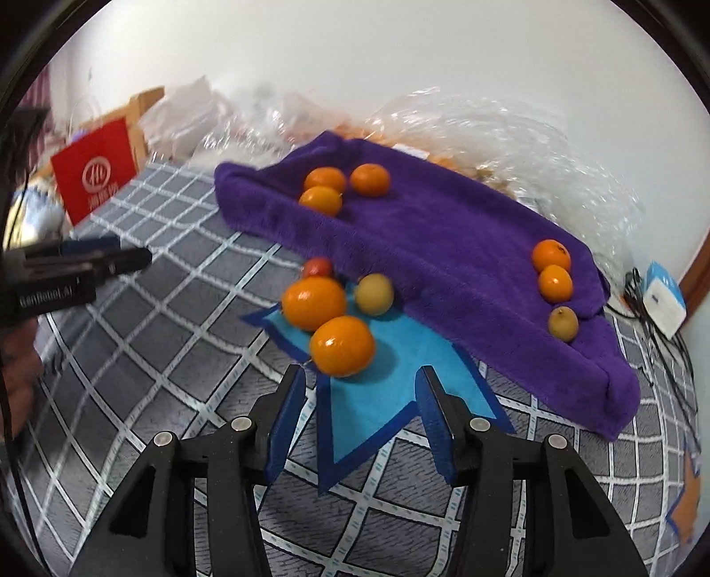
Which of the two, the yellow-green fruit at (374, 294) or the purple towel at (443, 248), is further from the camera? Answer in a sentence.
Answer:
Of the yellow-green fruit at (374, 294) and the purple towel at (443, 248), the one farther from the camera is the purple towel.
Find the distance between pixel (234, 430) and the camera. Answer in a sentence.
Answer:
From where the picture was taken, pixel (234, 430) is about 69 mm away.
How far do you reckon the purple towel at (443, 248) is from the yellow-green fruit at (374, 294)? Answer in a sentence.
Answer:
distance from the purple towel at (443, 248) to the yellow-green fruit at (374, 294) is roughly 102 mm
